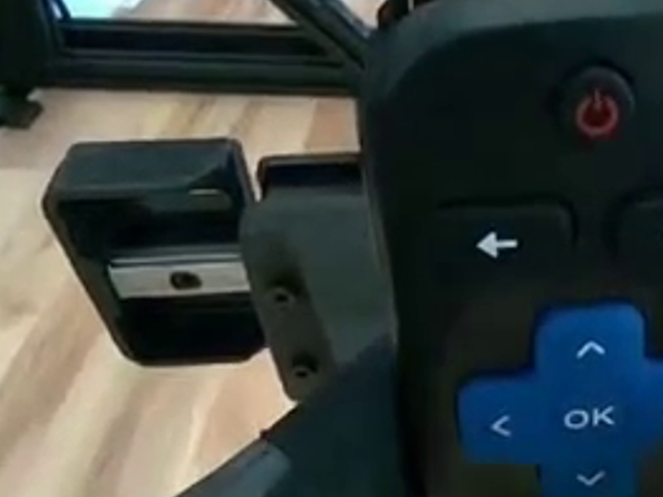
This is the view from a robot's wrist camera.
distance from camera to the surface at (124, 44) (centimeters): 60.7
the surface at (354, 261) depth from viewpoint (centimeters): 15.0
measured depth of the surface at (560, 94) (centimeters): 6.9
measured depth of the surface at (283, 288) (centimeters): 15.8
